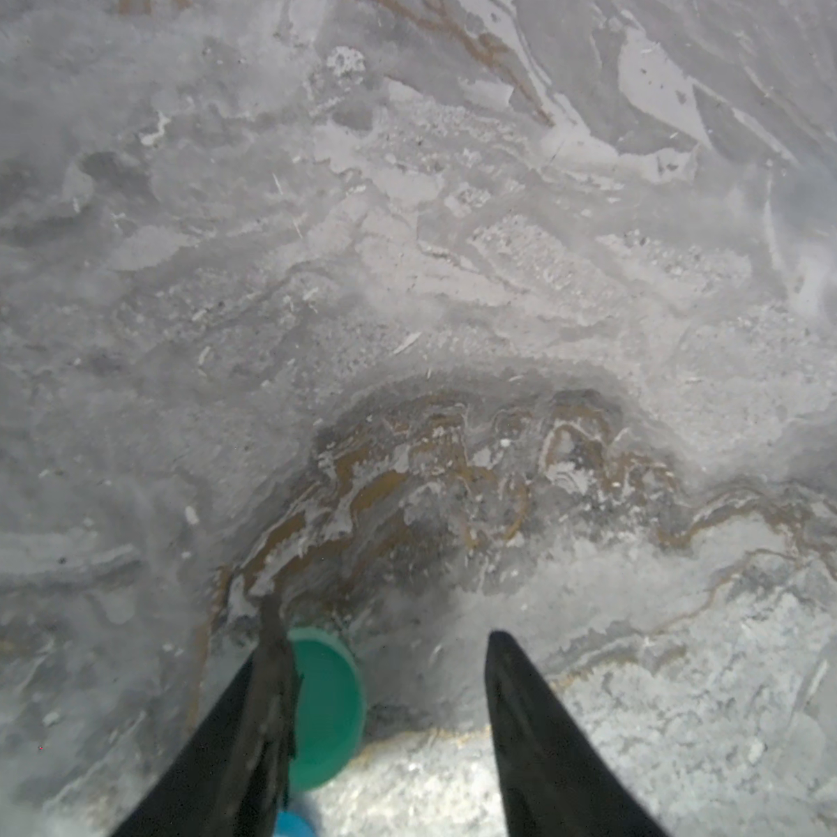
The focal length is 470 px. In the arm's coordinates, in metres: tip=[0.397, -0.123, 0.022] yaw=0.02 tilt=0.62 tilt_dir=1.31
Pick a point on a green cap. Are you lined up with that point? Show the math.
Green cap: pixel (328, 706)
Where the gripper would land if lowered vertically: (380, 637)
Error right in the image ≈ -0.012 m
Error up in the image ≈ -0.010 m
Image right, in the arm's axes = (cos(yaw), sin(yaw)) = (cos(0.02), sin(0.02)) = (1.000, 0.020)
Image up, in the arm's axes = (-sin(yaw), cos(yaw)) = (-0.020, 1.000)
Move = error right × image right + error up × image up = -0.012 × (1.000, 0.020) + (-0.010) × (-0.020, 1.000) = (-0.012, -0.010) m
Target = tip + move = (0.397, -0.123) + (-0.012, -0.010) = (0.385, -0.133) m
Length of the move = √((-0.012)² + (-0.010)²) = 0.016 m
Lined up (within 0.02 m)? 0.016 < 0.02, so yes
